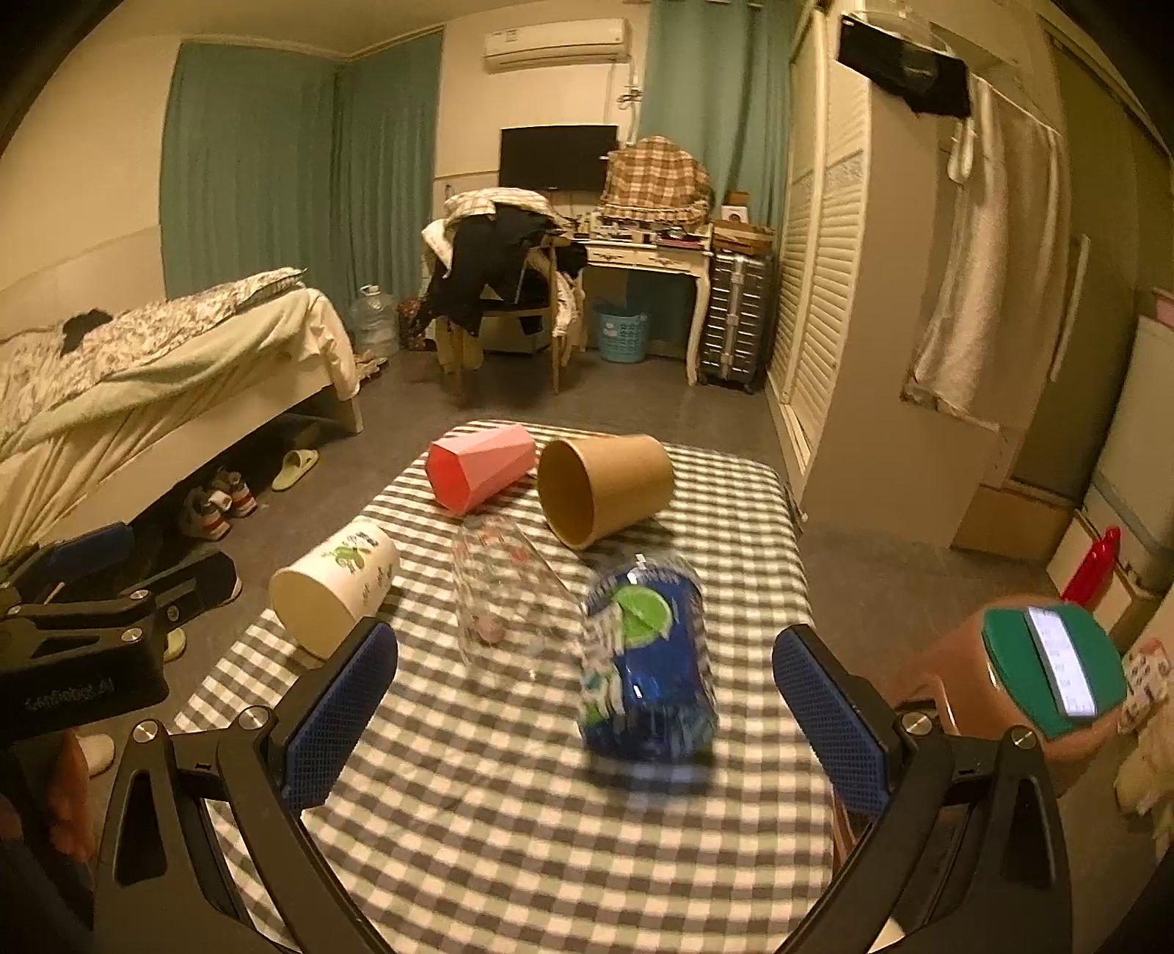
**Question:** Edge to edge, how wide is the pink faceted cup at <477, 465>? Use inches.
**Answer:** It's about 2.5 in across.

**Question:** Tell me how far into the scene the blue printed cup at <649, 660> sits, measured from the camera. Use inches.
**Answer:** Its depth is about 7.7 in.

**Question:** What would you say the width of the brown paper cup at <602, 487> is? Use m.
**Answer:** My estimate is 0.075 m.

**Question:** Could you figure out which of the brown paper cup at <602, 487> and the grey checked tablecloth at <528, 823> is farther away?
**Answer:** It would be the brown paper cup.

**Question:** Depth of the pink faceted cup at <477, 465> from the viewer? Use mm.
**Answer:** Depth: 373 mm.

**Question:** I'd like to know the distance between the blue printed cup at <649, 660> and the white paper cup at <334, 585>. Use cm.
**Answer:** About 17.4 cm apart.

